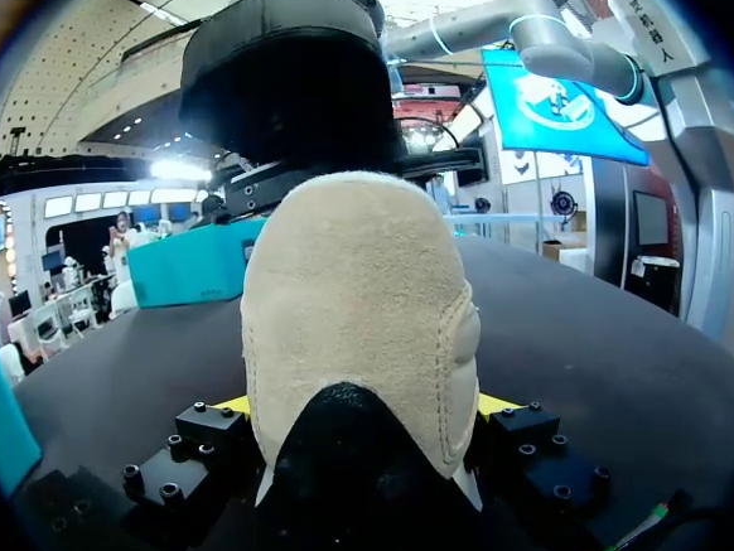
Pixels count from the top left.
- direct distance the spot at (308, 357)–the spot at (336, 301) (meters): 0.015
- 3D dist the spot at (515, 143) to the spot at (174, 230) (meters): 6.390
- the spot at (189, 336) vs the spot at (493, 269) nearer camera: spot at (189, 336)
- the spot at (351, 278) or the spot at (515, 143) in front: spot at (351, 278)
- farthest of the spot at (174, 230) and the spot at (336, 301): spot at (174, 230)
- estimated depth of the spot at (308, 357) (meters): 0.060
